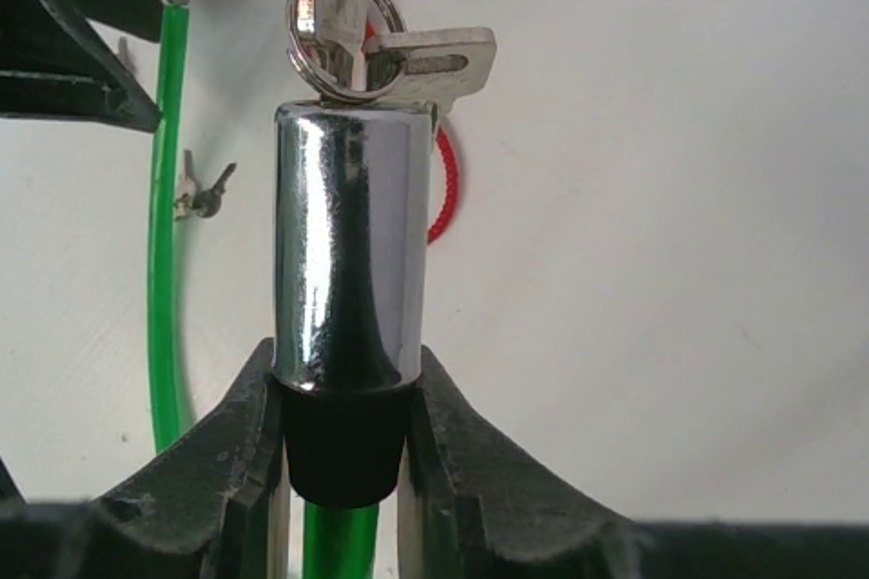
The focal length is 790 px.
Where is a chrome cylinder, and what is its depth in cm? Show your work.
Position in the image: (354, 151)
Edge pixels: (352, 393), (355, 108)
Apparent size = sqrt((355 - 352)^2 + (393 - 108)^2) = 285 px
Actual size: about 3.8 cm
Distance = focal length * actual size / apparent size = 790 * 3.8 / 285 = 10.5 cm
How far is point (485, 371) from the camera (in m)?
0.333
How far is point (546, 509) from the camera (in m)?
0.074
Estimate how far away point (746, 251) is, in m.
0.302
